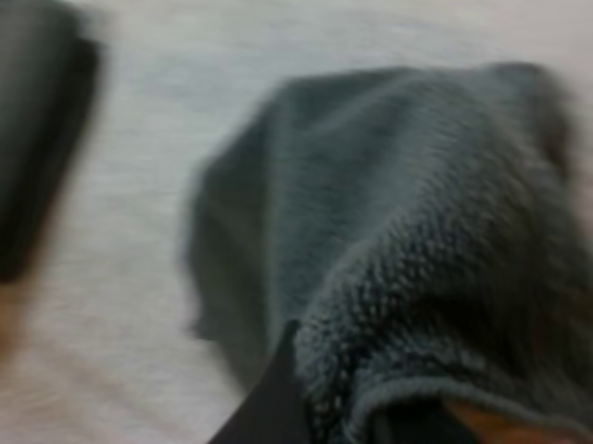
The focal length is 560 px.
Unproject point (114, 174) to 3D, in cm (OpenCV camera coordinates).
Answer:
(-11.7, -3.5, 35.2)

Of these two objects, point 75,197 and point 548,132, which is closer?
point 548,132

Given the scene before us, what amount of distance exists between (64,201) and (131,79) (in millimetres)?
89

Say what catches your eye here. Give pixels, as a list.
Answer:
- cloth (435,278)

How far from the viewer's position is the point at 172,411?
310 mm

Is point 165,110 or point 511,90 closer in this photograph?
point 511,90

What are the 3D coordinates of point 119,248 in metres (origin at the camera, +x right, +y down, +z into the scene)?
(-0.111, 0.011, 0.340)

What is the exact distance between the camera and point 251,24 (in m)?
0.334

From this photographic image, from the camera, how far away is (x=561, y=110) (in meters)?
0.261

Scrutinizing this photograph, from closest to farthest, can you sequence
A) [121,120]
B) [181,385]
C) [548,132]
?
[548,132], [181,385], [121,120]

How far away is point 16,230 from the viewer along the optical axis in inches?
13.90

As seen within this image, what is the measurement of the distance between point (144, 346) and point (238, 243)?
8.8cm

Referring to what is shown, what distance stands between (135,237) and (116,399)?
0.093 meters

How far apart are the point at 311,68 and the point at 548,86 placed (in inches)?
4.80

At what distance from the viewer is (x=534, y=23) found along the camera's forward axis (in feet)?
0.894

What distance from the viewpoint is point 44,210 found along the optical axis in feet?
1.197

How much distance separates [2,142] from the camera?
0.326 m

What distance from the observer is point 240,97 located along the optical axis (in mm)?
328
